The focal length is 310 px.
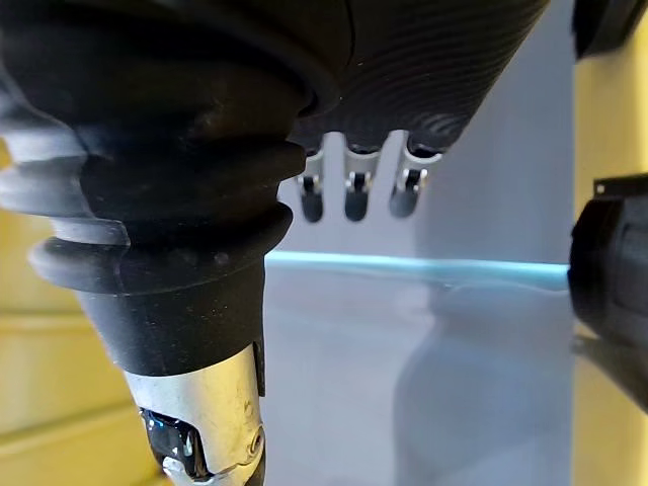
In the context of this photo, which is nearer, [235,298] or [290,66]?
[290,66]

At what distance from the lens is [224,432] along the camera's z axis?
0.277ft

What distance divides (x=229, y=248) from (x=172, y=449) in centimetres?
6.0

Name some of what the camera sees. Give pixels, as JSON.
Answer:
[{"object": "black housing", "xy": [613, 289]}]

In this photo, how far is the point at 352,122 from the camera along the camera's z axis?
0.308ft

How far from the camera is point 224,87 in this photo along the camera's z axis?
5.0 centimetres

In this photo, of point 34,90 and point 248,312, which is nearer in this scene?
point 34,90

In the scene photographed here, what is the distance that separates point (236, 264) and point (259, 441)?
66 mm

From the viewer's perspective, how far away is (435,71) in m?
0.07

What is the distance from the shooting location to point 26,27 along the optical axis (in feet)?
0.12

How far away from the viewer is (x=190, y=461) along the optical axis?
0.08m

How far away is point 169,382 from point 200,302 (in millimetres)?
26

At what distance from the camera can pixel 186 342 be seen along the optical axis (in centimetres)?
7.7

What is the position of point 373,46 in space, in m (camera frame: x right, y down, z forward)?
(0.011, -0.042, 0.061)

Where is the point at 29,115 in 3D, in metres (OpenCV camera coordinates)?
(-0.044, -0.021, 0.046)

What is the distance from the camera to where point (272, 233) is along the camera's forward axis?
74 millimetres
